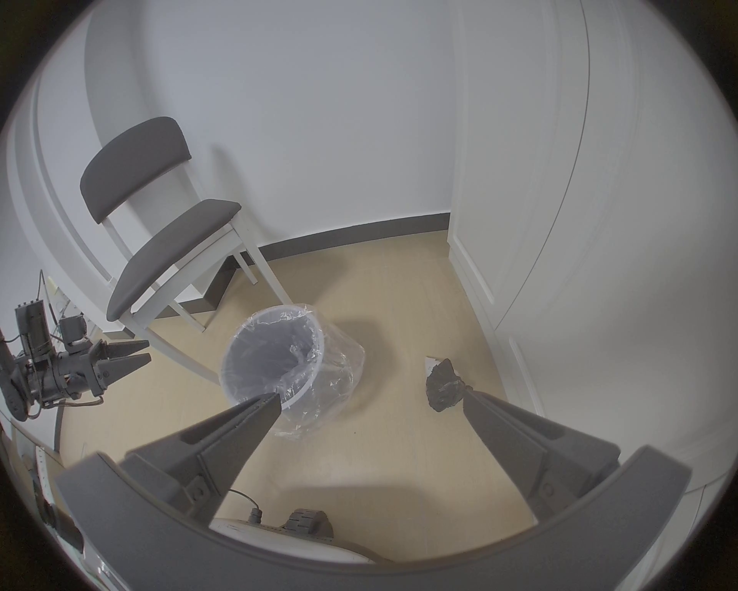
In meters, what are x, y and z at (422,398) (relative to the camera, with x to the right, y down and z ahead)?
(0.137, 0.262, 0.470)

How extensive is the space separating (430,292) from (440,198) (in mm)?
436

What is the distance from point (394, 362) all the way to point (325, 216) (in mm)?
659

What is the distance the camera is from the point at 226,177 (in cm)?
62.6

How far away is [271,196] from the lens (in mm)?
723

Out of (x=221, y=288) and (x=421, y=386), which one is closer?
(x=421, y=386)

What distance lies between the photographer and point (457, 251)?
0.64m

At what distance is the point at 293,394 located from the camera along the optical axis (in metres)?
0.30

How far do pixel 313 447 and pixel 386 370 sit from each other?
284 millimetres

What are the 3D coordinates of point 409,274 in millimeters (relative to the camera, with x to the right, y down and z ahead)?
(156, -84, 754)

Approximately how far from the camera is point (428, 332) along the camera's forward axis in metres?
0.59

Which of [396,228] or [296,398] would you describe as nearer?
[296,398]

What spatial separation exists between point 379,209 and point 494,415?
0.86 meters

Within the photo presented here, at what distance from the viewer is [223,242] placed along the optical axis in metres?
0.38

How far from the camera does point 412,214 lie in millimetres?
843

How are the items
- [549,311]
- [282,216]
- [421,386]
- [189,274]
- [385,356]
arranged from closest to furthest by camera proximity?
1. [549,311]
2. [189,274]
3. [421,386]
4. [385,356]
5. [282,216]

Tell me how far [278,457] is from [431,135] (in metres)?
1.13

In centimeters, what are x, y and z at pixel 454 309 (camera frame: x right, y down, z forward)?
(28.1, 4.4, 62.3)

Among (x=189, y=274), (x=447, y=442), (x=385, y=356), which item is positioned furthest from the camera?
(x=385, y=356)

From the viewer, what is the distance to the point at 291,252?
942mm

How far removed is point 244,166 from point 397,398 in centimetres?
96.1

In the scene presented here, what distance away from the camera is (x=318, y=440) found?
433 millimetres

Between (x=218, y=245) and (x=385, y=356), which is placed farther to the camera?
(x=385, y=356)
